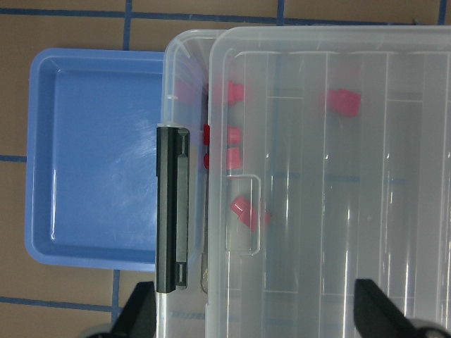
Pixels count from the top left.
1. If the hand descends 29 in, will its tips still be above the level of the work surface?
no
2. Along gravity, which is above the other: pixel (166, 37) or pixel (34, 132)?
pixel (34, 132)
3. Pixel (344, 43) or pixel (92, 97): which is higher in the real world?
pixel (344, 43)
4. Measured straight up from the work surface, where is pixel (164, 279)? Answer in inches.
7.0 in
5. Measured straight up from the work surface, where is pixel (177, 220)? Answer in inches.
6.8 in
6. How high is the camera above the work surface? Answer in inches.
20.2 in
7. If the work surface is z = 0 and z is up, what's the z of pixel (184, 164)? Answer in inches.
6.7 in
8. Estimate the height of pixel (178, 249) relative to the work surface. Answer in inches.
6.7 in
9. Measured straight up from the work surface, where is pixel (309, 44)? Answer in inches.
6.9 in
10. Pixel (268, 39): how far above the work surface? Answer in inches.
7.0 in
